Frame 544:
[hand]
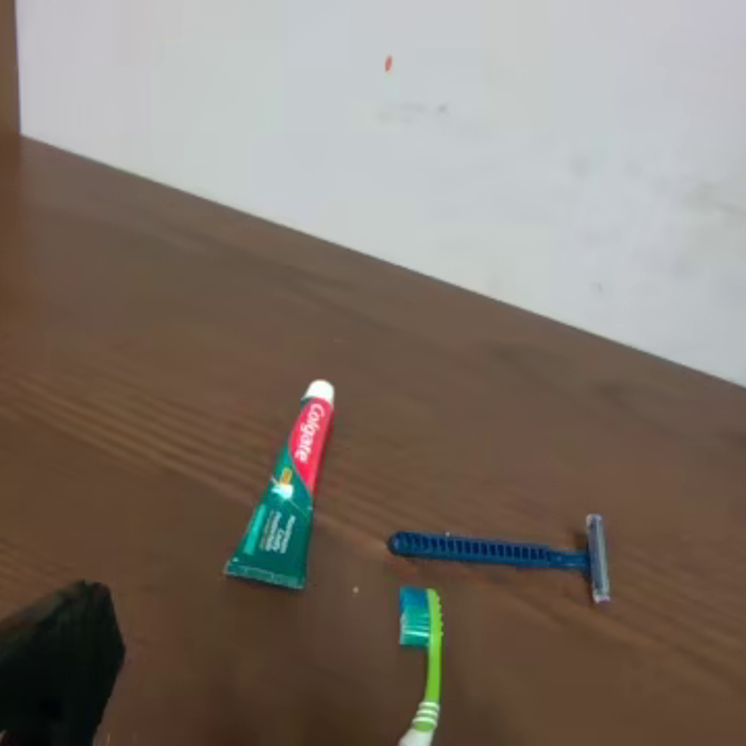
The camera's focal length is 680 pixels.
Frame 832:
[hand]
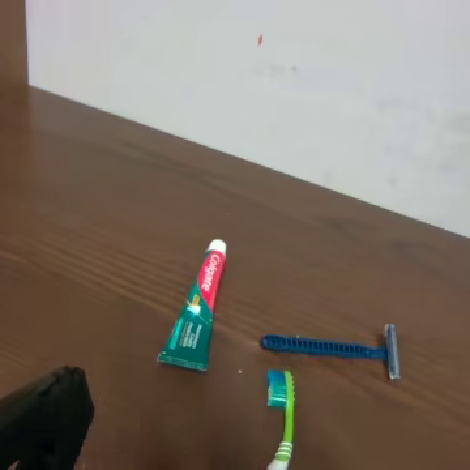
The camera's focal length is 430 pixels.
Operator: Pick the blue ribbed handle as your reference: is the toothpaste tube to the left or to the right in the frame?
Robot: left
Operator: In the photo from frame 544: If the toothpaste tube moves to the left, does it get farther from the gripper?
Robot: yes
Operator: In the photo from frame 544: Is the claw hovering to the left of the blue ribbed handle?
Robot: yes
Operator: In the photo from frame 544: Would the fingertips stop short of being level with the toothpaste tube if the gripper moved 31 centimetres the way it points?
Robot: no
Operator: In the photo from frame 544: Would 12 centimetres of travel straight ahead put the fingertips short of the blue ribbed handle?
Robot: yes
